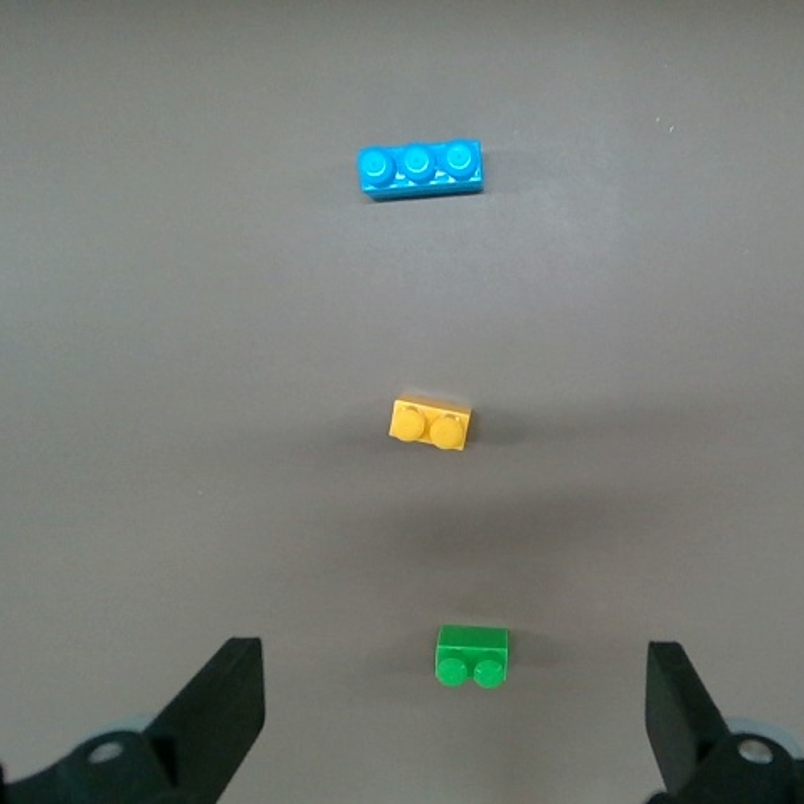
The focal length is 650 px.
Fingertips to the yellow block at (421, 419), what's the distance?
14.5 inches.
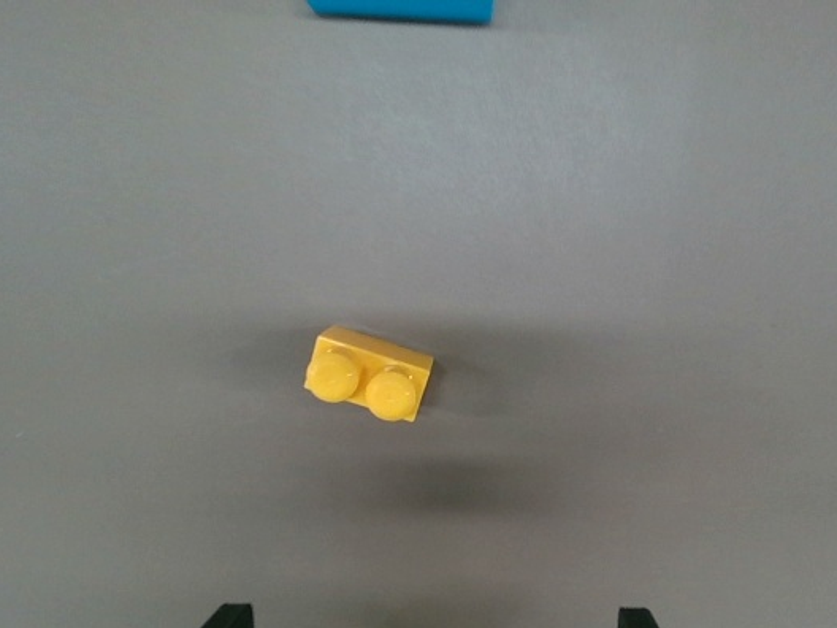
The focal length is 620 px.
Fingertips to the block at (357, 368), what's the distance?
7.2 inches.
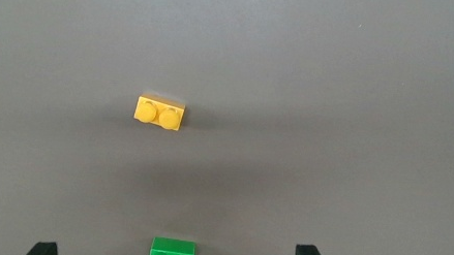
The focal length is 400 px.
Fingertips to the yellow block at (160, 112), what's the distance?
14.8 inches.
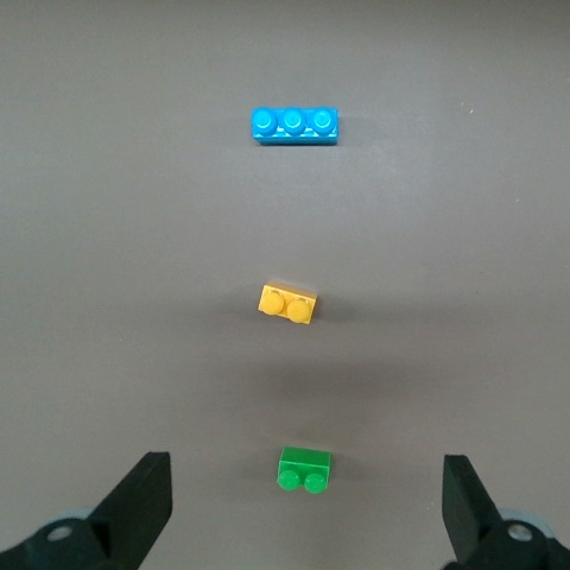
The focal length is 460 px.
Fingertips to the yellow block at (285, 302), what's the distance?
14.8 inches.
